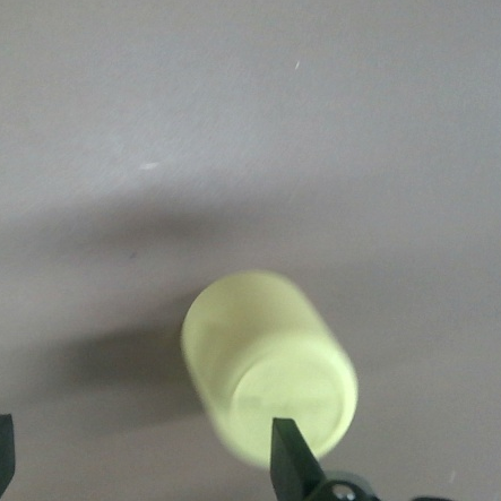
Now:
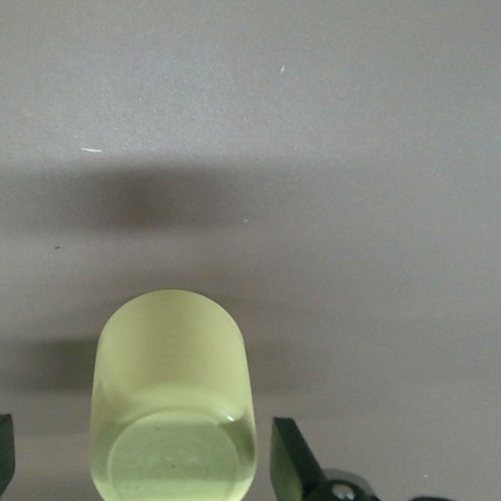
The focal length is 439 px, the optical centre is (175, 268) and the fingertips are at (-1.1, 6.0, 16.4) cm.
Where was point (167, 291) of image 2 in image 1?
[235, 275]
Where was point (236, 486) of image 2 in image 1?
[342, 417]
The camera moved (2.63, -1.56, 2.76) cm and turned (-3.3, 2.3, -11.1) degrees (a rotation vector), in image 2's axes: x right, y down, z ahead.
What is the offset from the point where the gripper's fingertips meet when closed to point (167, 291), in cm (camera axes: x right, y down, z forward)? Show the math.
Match in image 1: (235, 275)
Lens distortion: small
With the camera's turn undone = (235, 275) rotated by (3.3, -2.3, 11.1) degrees = (217, 260)
Disparity in x = 217 - 167 = 50 px
Pixels from centre = 217 - 175 = 42 px
Depth = (focal length · move right - pixels from centre · move ahead) / disparity = (439 · 2.63 - 42 · 2.76) / 50 = (1154.57 - 115.92) / 50 = 1038.65 / 50 = 20.8 cm
Right of the camera = (x - centre x) · depth / focal length = (167 - 175) · 20.8 / 439 = -0.4 cm
Down from the camera = (y - centre y) · depth / focal length = (291 - 268) · 20.8 / 439 = 1.1 cm
Offset = (right, down, depth) - fingertips = (-0.4, 1.1, 20.8) - (-1.1, 6.0, 16.4) = (0.7, -4.9, 4.4) cm
Between the fingers? no
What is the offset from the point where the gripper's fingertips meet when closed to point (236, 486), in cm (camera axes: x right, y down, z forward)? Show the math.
Match in image 1: (342, 417)
Lens distortion: small
With the camera's turn undone = (342, 417) rotated by (3.3, -2.3, 11.1) degrees = (291, 414)
Disparity in y = 414 - 486 = -72 px
Pixels from centre = 414 - 268 = 146 px
Depth = (focal length · move down - pixels from centre · move ahead) / disparity = (439 · (-1.56) - 146 · 2.76) / (-72) = (-684.84 - 402.96) / (-72) = -1087.8 / (-72) = 15.1 cm
Right of the camera = (x - centre x) · depth / focal length = (236 - 175) · 15.1 / 439 = 2.1 cm
Down from the camera = (y - centre y) · depth / focal length = (486 - 268) · 15.1 / 439 = 7.5 cm
Offset = (right, down, depth) - fingertips = (2.1, 7.5, 15.1) - (-1.1, 6.0, 16.4) = (3.2, 1.5, -1.3) cm
Between the fingers? maybe
